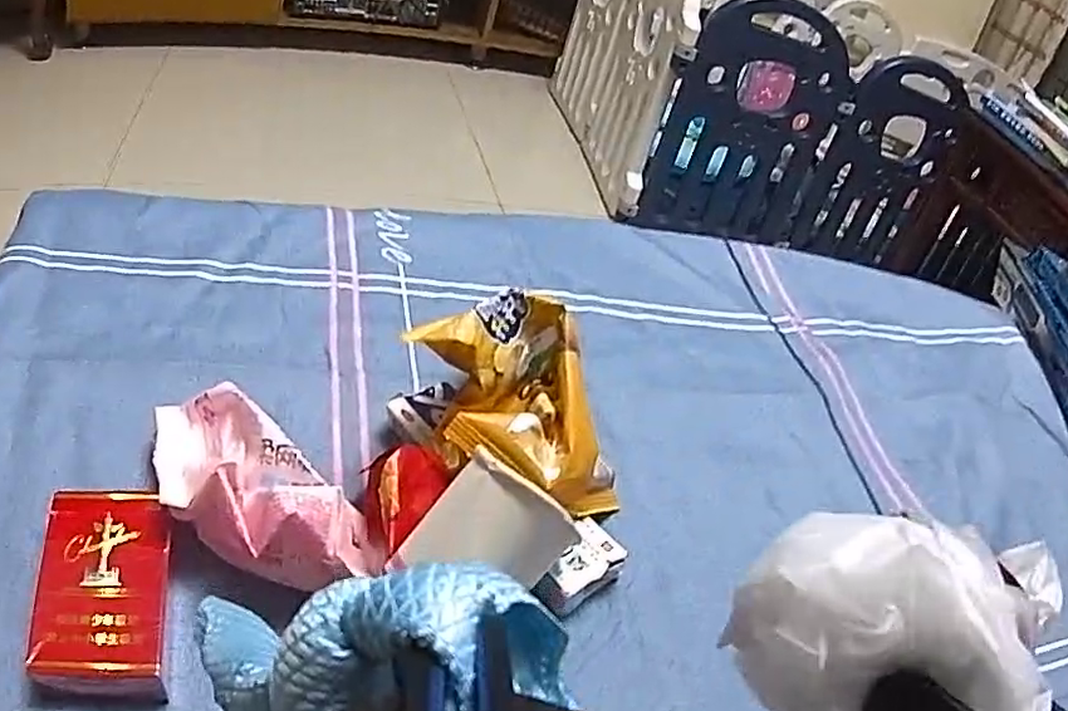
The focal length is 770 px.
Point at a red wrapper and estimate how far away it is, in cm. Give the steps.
Position in the image: (405, 480)
Edges: (369, 527), (429, 451)
Apparent size = sqrt((429 - 369)^2 + (527 - 451)^2) = 97 px
Actual size: about 4.1 cm
Distance = focal length * actual size / apparent size = 770 * 4.1 / 97 = 32.5 cm
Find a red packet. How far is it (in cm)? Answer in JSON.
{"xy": [104, 565], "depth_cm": 29.1}
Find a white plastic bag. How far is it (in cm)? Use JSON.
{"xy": [844, 599], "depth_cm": 13.0}
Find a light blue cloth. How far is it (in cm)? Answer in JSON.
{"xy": [739, 418], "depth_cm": 47.3}
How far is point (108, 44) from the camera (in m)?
1.830
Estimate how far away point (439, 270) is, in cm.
51.2
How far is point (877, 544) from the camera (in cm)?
13.1
